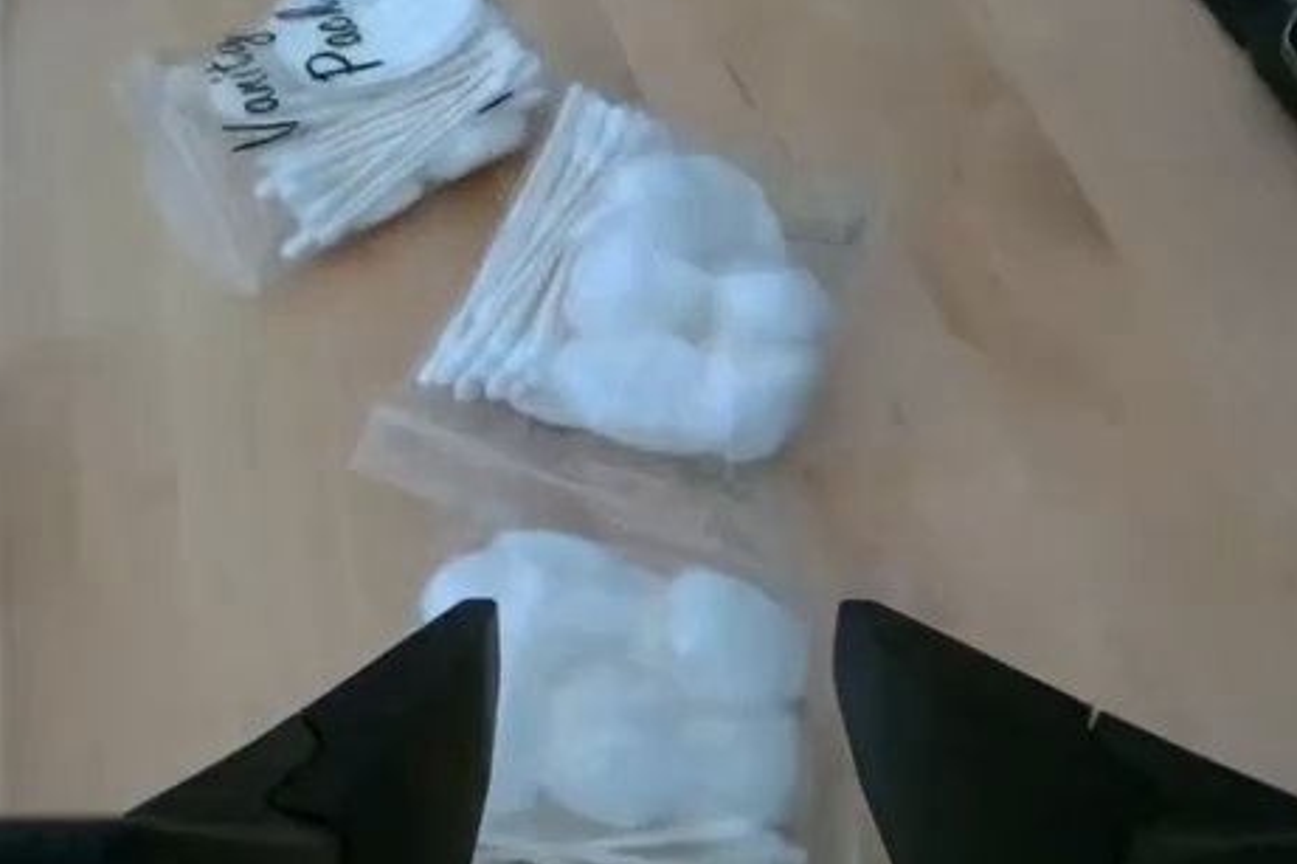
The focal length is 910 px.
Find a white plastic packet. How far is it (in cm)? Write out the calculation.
Location: (642, 322)
Opposite edges: (493, 246), (823, 376)
Size in the image = √((823 − 493)² + (376 − 246)²) = 355 px
Real size ≈ 8.2 cm
Depth = focal length × real size / size in the image = 910 × 8.2 / 355 = 21.0 cm
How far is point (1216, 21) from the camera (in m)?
0.237
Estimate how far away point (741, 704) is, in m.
0.166
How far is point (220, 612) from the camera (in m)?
0.203
